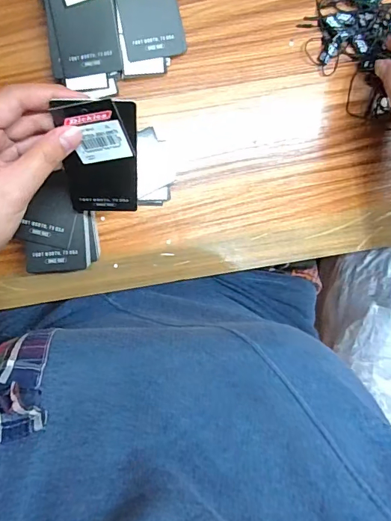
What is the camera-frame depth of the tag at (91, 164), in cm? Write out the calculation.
Opposite edges: (91, 99), (91, 211)
Actual size parallel to the image plane ≈ 7.4 cm
Size in the image = 211 - 99 = 112 px
Focal length ≈ 420 px
Distance from the camera = focal length * actual size / size in the image = 420 * 7.4 / 112 = 27.8 cm
